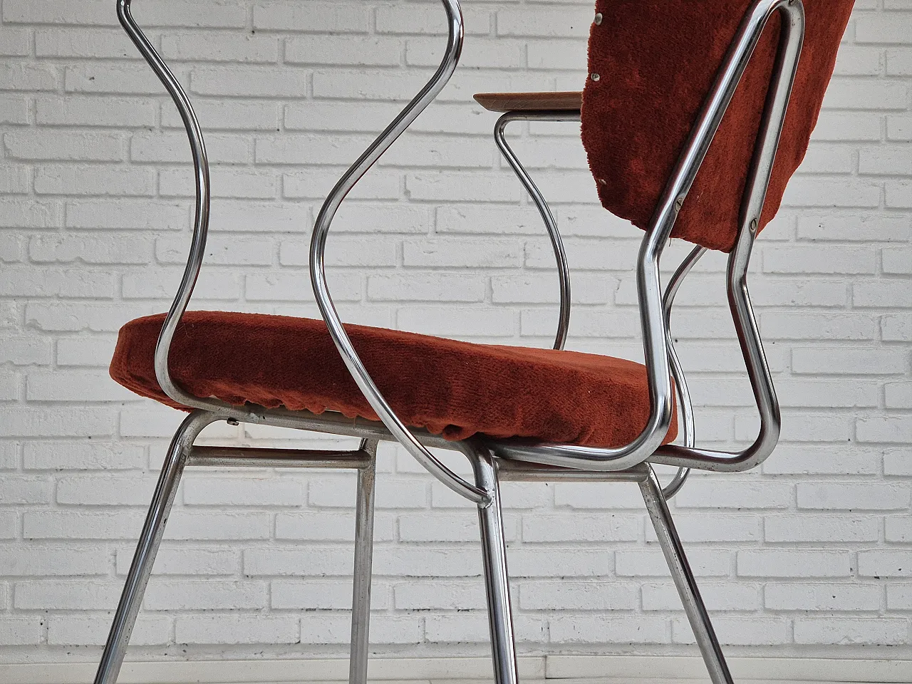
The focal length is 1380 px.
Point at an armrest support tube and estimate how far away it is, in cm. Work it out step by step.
Position in the image: (541, 205)
Endpoints: (521, 112), (566, 342)
Apparent size = sqrt((566 - 521)^2 + (342 - 112)^2) = 234 px
Actual size ≈ 26.3 cm
Distance = focal length * actual size / apparent size = 1380 * 26.3 / 234 = 155.1 cm
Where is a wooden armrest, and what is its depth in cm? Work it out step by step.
Position in the image: (530, 101)
Endpoints: (475, 100), (582, 101)
Apparent size = sqrt((582 - 475)^2 + (101 - 100)^2) = 107 px
Actual size ≈ 11.3 cm
Distance = focal length * actual size / apparent size = 1380 * 11.3 / 107 = 145.7 cm
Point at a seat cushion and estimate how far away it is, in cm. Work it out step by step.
Position in the image: (397, 370)
Endpoints: (120, 348), (676, 420)
Apparent size = sqrt((676 - 120)^2 + (420 - 348)^2) = 561 px
Actual size ≈ 44.3 cm
Distance = focal length * actual size / apparent size = 1380 * 44.3 / 561 = 109.0 cm
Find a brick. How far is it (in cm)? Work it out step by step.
Position in the image: (608, 629)
Endpoints: (549, 629), (668, 630)
Apparent size = sqrt((668 - 549)^2 + (630 - 629)^2) = 119 px
Actual size ≈ 20.9 cm
Distance = focal length * actual size / apparent size = 1380 * 20.9 / 119 = 242.4 cm
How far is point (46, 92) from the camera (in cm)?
234.5
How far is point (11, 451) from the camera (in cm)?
231.3
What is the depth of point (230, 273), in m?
2.35
